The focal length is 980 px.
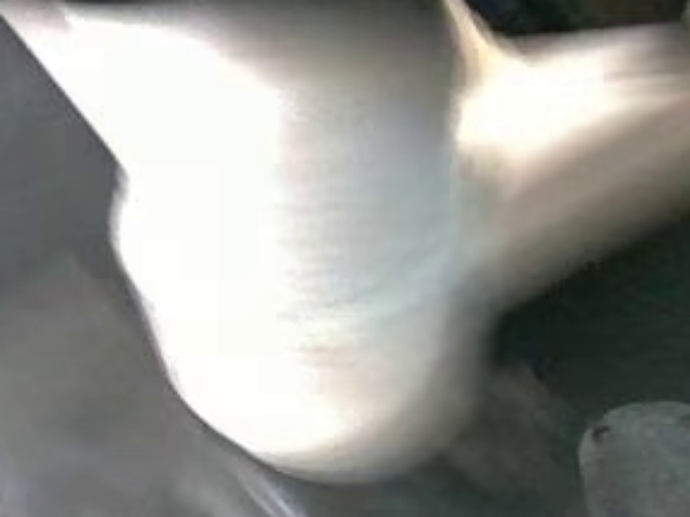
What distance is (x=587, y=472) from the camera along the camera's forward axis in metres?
0.108

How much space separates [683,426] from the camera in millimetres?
92

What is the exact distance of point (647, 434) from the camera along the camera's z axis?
0.093m

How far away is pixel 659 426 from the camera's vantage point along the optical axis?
9.4 cm
